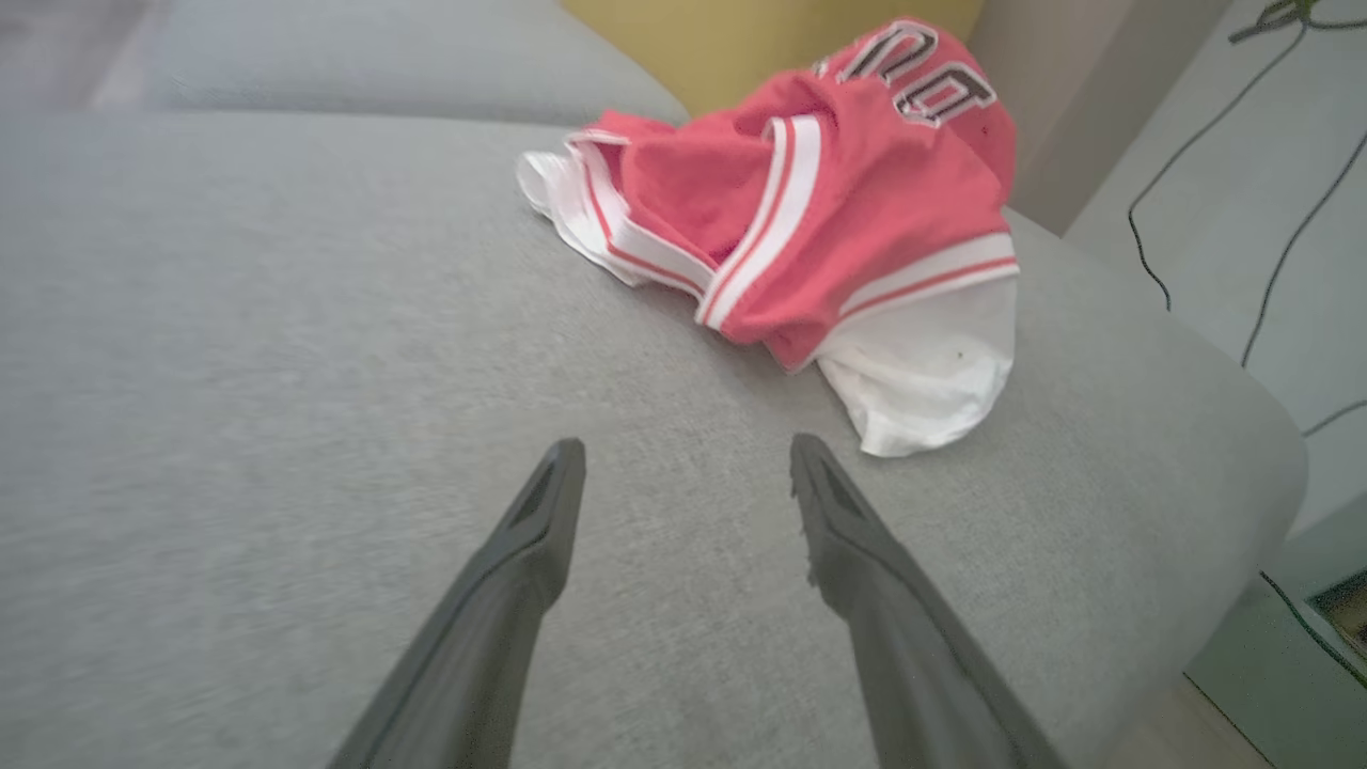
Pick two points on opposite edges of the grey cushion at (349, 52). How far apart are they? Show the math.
Real size ≈ 50.8 cm
Edges: (157, 44), (638, 66)
Size in pixels = √((638 - 157)² + (66 - 44)²) = 482 px
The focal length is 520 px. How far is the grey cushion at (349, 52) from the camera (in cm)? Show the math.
Depth = focal length × real size / size in pixels = 520 × 50.8 / 482 = 54.8 cm
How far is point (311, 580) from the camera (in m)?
0.13
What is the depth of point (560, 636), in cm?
13.7
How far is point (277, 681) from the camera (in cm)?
11.3
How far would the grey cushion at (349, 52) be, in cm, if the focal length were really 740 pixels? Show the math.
Depth = focal length × real size / size in pixels = 740 × 50.8 / 482 = 78.0 cm
